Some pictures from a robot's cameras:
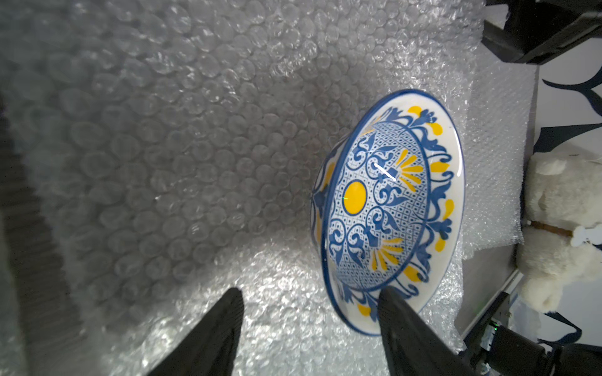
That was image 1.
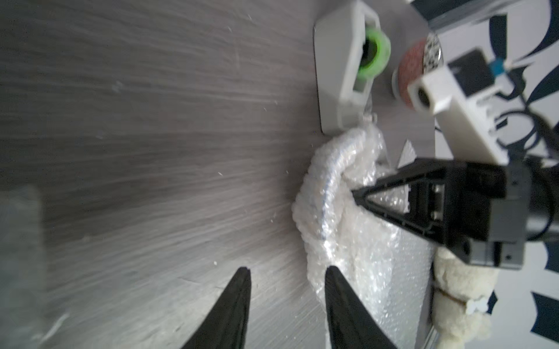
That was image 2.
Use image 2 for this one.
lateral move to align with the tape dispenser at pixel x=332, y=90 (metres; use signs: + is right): 0.051
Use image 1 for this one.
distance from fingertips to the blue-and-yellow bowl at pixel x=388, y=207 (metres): 0.093
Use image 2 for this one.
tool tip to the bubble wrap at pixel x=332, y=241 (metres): 0.072
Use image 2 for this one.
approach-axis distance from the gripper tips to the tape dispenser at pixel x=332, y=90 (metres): 0.152
